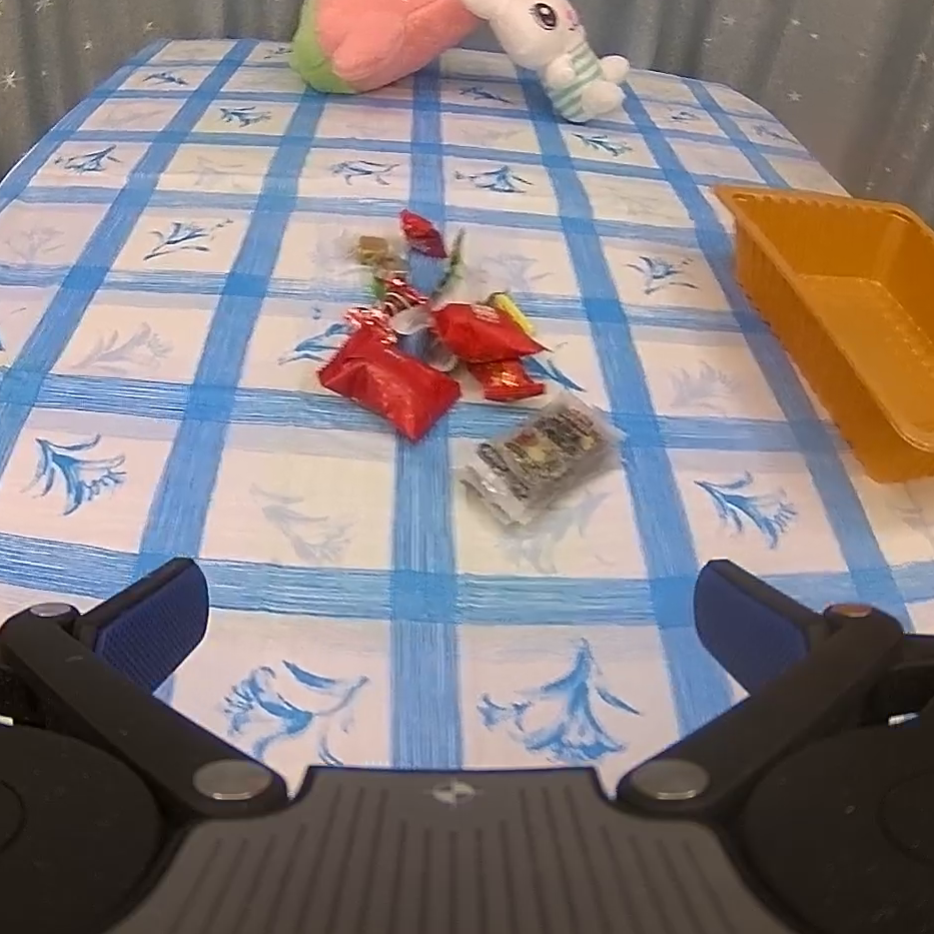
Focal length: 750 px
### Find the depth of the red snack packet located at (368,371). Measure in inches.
15.1 in

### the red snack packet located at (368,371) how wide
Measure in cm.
3.4 cm

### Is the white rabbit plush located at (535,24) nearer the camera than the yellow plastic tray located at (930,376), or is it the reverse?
the yellow plastic tray

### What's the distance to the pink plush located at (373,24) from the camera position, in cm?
64.8 cm

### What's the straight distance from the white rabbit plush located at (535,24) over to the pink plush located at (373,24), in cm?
15.2 cm

